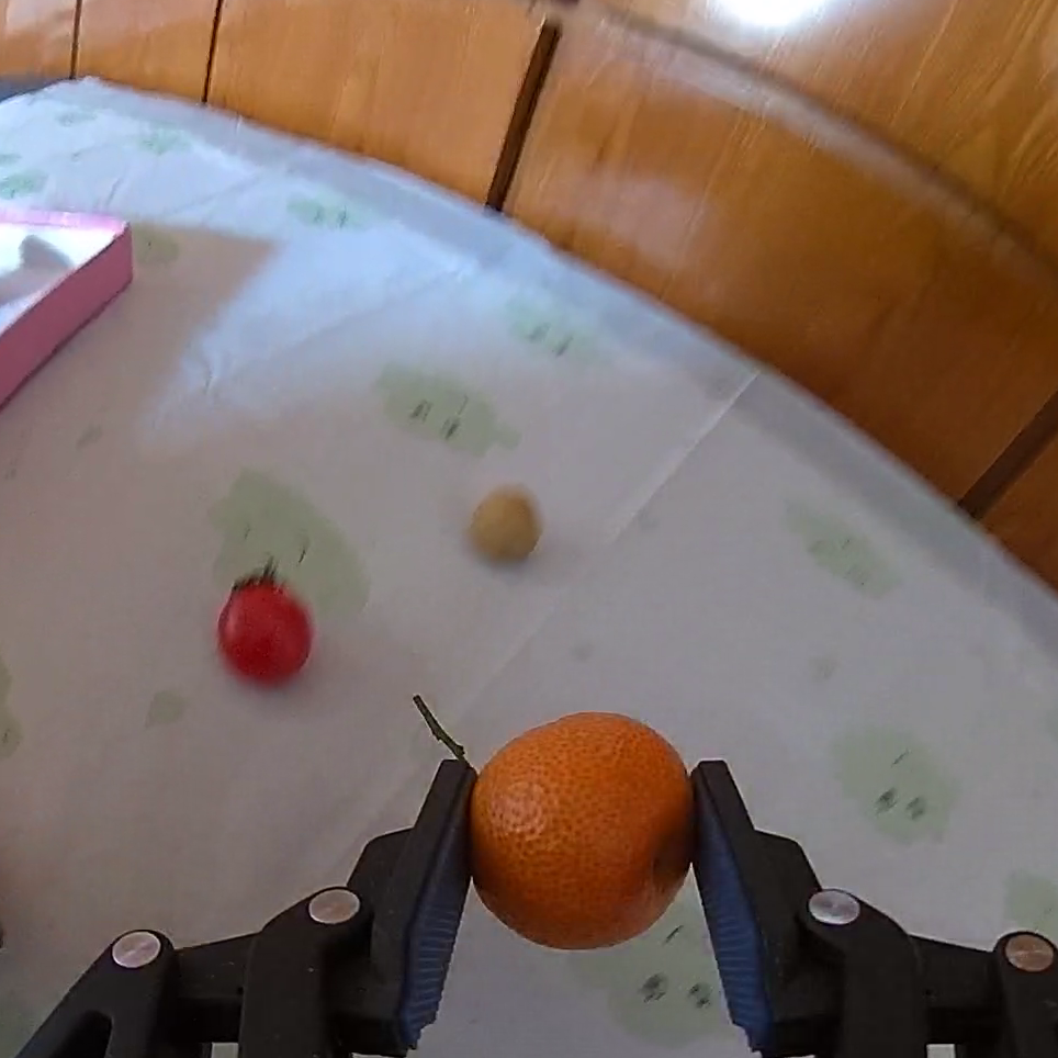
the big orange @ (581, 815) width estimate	36 millimeters.
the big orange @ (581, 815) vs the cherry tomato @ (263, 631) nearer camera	The big orange.
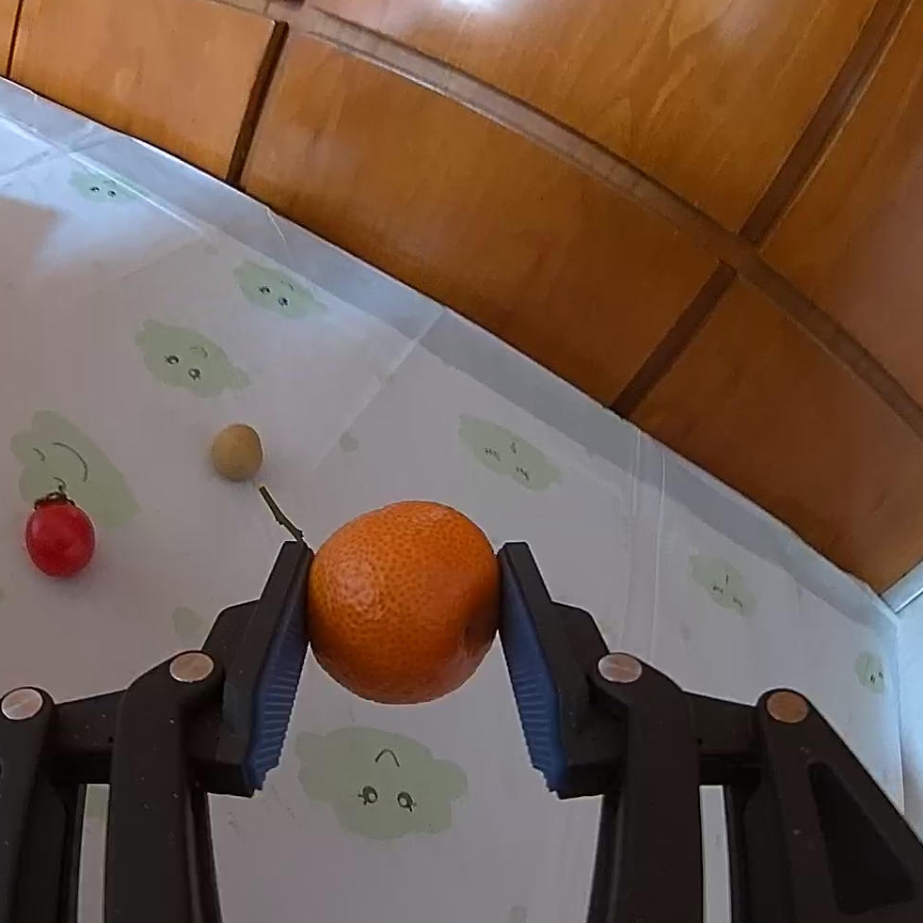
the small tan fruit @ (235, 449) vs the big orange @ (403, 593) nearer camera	The big orange.
